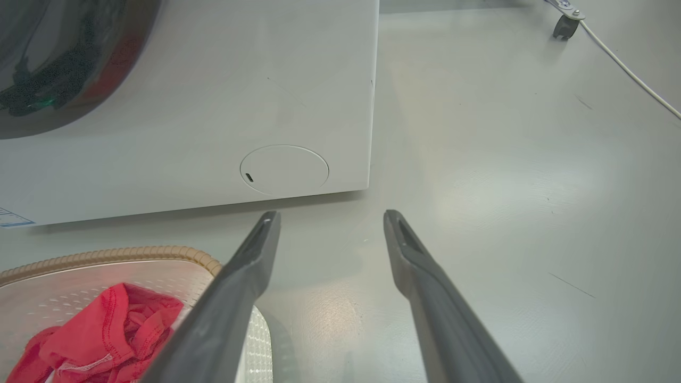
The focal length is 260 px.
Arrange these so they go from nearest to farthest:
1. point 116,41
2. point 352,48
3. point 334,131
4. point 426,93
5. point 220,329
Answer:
point 220,329 < point 116,41 < point 352,48 < point 334,131 < point 426,93

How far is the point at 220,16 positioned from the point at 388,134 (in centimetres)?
34.7

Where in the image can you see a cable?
[626, 69]

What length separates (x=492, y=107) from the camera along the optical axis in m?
0.491

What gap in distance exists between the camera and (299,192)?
1.163ft

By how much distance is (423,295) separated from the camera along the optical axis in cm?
7.3

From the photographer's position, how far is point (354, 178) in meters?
0.342

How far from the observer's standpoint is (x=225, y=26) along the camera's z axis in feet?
0.565

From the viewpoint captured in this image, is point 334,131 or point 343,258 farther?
point 343,258

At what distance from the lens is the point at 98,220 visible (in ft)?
1.372

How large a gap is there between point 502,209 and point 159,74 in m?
0.429

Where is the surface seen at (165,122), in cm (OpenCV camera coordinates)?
(-15.6, -6.1, 23.1)

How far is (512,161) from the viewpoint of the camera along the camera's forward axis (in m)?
0.418

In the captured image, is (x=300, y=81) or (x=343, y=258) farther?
(x=343, y=258)

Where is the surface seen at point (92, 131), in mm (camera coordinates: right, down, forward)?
(-225, -54, 228)

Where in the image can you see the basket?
[107,253]

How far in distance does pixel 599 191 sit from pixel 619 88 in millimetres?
299

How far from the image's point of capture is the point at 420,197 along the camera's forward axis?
1.296 ft

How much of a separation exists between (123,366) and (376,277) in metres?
0.273
